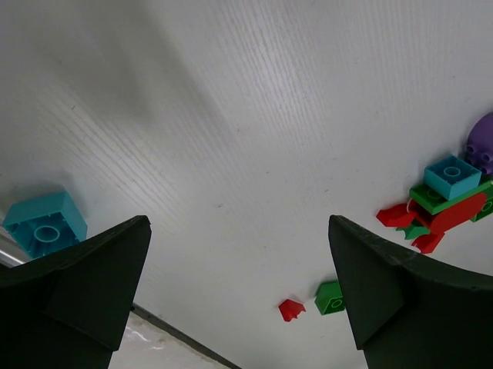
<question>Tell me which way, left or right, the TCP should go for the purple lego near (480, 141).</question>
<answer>right</answer>
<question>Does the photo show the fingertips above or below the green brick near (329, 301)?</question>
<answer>above</answer>
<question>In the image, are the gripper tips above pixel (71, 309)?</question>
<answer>yes</answer>
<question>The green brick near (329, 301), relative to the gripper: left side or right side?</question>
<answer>right</answer>
